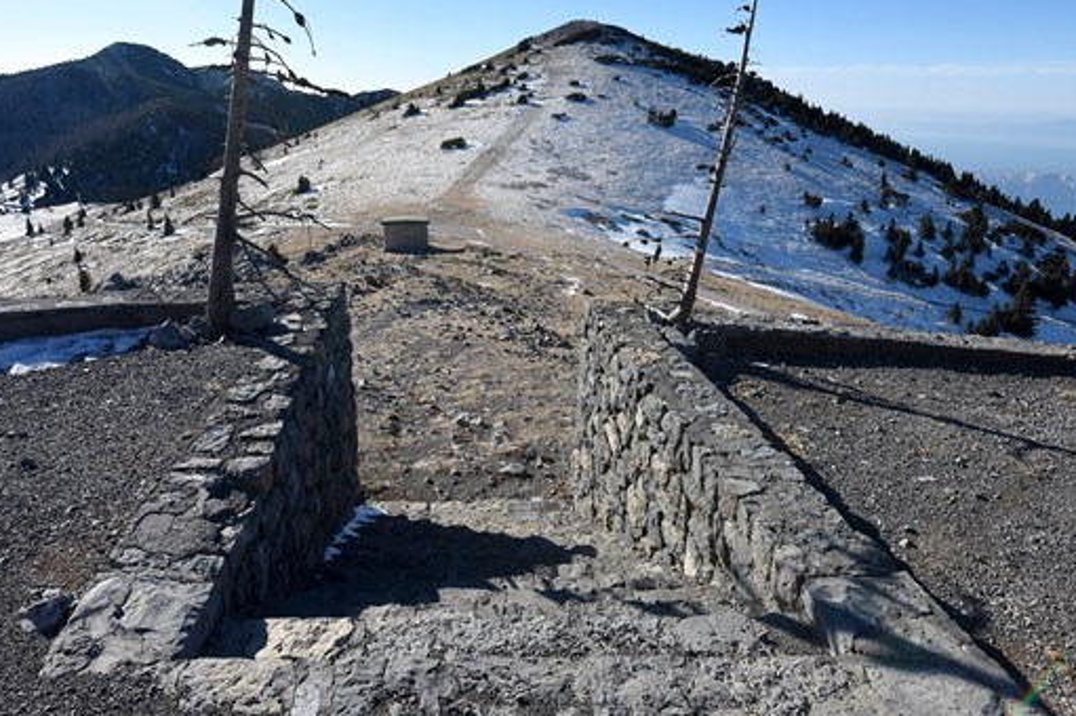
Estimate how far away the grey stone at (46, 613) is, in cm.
402.0
